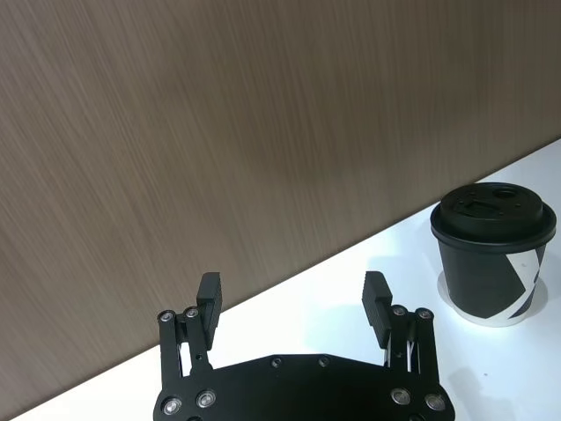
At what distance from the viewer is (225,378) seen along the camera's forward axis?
12.0cm

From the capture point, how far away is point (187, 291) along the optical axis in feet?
1.305

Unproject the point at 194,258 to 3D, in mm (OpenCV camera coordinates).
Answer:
(-97, 54, 390)

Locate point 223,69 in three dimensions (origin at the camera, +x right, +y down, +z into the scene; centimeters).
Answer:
(-5.7, -14.0, 34.3)

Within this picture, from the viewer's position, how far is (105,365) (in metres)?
0.382

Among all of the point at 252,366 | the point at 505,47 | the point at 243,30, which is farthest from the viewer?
the point at 505,47

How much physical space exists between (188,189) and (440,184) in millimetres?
374

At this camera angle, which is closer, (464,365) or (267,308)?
(464,365)

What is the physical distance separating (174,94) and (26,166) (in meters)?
0.144

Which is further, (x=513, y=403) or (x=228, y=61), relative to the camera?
(x=228, y=61)

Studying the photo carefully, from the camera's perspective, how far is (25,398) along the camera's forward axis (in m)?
0.357

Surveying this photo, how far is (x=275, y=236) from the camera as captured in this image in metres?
0.426

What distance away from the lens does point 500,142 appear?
54.9 centimetres

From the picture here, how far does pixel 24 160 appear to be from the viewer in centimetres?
29.7

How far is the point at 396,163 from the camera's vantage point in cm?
47.2

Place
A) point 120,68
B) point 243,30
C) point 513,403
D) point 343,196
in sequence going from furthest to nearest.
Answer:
1. point 343,196
2. point 243,30
3. point 120,68
4. point 513,403

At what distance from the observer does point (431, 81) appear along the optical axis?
17.93 inches

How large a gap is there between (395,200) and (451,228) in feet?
0.715

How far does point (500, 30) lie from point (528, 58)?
0.081 m

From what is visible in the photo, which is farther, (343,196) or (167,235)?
(343,196)

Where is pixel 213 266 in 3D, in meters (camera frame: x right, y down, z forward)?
(-0.078, 0.065, 0.402)

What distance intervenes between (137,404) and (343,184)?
33.1 centimetres

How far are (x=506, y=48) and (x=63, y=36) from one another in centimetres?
55.1
